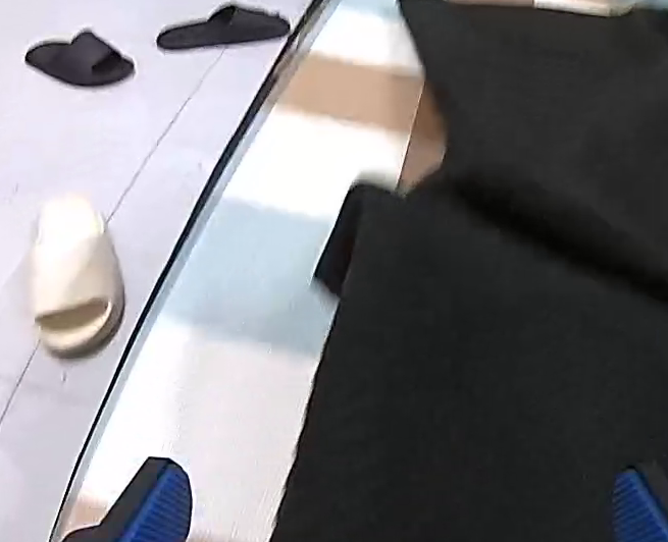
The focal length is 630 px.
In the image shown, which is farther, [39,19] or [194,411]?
[39,19]

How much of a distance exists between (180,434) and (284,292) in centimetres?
6.7

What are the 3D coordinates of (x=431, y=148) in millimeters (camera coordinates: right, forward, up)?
(48, 308, 62)

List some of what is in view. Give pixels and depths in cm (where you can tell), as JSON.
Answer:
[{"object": "checked tablecloth", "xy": [253, 268], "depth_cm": 24.3}, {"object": "black knit sweater", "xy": [622, 371]}]

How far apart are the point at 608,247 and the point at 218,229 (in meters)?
0.161

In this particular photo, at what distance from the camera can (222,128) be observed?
49.87 inches

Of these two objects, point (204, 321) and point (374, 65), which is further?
point (374, 65)

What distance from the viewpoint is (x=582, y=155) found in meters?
0.290

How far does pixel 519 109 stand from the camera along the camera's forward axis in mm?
307

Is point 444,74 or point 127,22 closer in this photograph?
point 444,74

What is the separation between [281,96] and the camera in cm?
32.9

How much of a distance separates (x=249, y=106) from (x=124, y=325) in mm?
624

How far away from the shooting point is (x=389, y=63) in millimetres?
365

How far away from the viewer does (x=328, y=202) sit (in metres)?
0.272

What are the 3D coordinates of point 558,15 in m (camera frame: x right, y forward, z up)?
(0.168, 0.433, 0.199)

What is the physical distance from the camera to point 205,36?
151.7 centimetres

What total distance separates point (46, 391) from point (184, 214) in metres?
0.404

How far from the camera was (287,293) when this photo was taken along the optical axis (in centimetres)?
23.5
